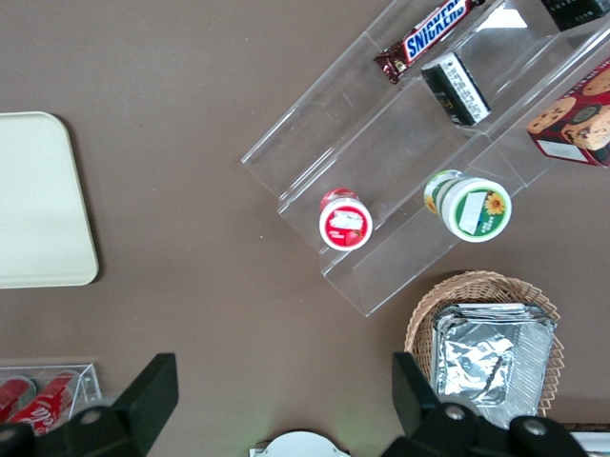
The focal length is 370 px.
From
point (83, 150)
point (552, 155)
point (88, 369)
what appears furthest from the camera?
point (88, 369)

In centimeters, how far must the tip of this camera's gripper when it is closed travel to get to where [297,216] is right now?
32.4

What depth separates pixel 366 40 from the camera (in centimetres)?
48.8

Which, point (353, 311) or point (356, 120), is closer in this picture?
point (356, 120)

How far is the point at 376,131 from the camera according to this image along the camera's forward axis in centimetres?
51.8

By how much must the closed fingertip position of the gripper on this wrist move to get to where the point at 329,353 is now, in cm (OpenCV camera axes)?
(4.3, 16.0, 47.0)

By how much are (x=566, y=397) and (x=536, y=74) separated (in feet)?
1.815

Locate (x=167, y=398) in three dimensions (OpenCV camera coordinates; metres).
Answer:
(-0.050, 0.060, 0.129)

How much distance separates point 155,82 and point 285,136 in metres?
0.194

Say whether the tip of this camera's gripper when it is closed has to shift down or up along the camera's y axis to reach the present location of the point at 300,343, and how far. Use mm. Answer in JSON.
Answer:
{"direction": "down", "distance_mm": 140}

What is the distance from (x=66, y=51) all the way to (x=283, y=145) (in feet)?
1.052

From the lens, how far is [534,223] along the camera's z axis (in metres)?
0.556

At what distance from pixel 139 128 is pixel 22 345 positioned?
44.0cm

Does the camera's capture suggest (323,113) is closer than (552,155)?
No

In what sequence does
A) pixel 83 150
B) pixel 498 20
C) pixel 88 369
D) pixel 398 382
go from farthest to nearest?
pixel 88 369 > pixel 83 150 > pixel 498 20 > pixel 398 382

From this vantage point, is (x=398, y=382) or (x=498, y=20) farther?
(x=498, y=20)

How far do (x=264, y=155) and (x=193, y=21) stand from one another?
0.649ft

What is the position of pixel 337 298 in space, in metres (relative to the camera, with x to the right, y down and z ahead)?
(0.046, 0.113, 0.596)

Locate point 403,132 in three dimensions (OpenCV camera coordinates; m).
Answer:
(0.133, -0.136, 0.517)

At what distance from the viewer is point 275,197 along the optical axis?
0.550 metres

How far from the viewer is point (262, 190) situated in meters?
0.548

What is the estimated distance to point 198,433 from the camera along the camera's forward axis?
26.65 inches

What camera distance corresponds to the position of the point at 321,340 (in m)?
0.618

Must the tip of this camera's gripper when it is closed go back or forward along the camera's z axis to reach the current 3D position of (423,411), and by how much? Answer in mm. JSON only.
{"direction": "back", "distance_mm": 53}

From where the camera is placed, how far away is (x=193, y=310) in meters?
0.606

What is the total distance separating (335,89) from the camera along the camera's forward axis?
50.6 cm

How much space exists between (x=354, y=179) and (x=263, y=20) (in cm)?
24.5
